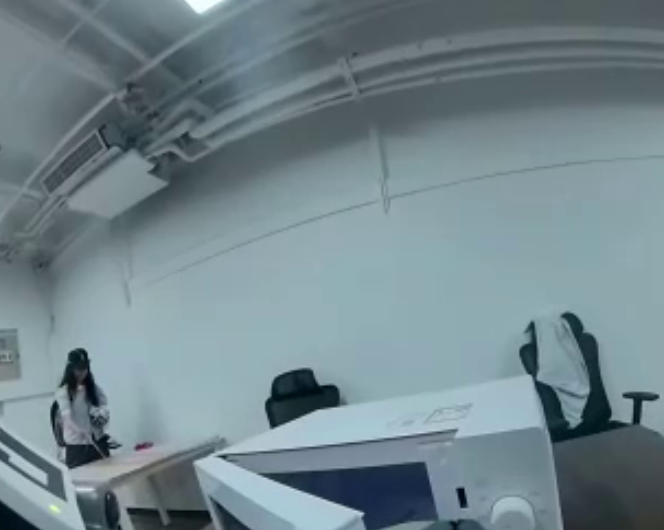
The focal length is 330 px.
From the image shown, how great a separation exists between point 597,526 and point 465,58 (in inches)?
89.42

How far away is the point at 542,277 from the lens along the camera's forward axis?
1736 mm

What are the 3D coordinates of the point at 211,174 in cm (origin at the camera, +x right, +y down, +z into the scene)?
(-103.6, -78.3, 305.8)

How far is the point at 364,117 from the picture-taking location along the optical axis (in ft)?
8.300

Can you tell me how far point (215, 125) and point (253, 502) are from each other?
8.084 feet

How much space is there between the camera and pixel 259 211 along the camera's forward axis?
8.934 ft

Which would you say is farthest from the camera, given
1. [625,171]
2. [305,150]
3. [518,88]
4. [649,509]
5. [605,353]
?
[305,150]

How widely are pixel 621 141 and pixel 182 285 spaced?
3464 millimetres

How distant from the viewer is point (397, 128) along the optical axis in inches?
94.28

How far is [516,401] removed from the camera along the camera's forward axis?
0.297m

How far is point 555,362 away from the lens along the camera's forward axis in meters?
1.445

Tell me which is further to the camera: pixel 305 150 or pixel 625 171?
pixel 305 150

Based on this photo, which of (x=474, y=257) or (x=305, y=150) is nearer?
(x=474, y=257)

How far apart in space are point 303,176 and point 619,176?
85.98 inches

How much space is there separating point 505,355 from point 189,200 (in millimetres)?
2854

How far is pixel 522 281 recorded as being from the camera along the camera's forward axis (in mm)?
1782

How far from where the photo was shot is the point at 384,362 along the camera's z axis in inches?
80.43

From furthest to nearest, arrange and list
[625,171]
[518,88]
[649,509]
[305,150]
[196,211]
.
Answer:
[196,211] > [305,150] > [518,88] > [625,171] > [649,509]

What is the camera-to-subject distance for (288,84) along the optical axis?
2069 mm

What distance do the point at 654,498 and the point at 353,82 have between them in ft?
7.685

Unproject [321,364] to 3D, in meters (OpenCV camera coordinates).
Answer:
(-0.094, 0.654, 2.233)

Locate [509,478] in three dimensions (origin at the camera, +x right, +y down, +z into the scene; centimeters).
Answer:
(13.8, 17.5, 20.7)

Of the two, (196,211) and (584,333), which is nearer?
(584,333)
